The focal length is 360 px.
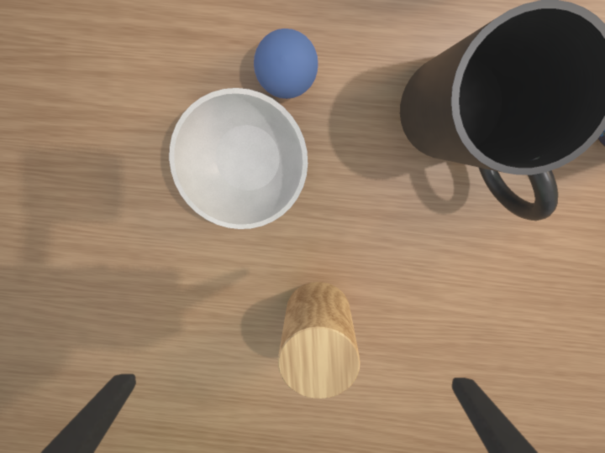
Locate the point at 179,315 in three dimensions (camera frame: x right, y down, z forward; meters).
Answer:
(-0.099, 0.072, 0.294)

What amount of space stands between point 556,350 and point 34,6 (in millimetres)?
454

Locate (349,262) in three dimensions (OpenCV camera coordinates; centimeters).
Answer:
(3.6, 2.7, 27.8)

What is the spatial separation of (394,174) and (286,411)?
21.8 cm

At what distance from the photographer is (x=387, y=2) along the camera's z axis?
23.3 cm

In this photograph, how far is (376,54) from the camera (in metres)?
0.241

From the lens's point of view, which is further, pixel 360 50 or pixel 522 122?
pixel 360 50

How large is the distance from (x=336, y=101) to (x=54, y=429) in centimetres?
37.2

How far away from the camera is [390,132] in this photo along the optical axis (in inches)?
9.96

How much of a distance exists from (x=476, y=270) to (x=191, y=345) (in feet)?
0.767

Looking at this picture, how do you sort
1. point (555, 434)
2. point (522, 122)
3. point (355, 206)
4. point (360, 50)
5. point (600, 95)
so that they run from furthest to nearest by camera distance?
1. point (555, 434)
2. point (355, 206)
3. point (360, 50)
4. point (522, 122)
5. point (600, 95)

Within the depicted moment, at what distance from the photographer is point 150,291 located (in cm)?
29.0

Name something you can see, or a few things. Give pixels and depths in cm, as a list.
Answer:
- bowl [238, 158]: 25.7 cm
- cylinder [318, 342]: 21.8 cm
- mug [514, 99]: 22.6 cm
- ball [286, 63]: 20.8 cm

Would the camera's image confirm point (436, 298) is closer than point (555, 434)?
Yes

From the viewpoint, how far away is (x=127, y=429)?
12.77 inches

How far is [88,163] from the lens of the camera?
26.6 centimetres

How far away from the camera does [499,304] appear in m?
0.282

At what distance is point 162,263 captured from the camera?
284mm
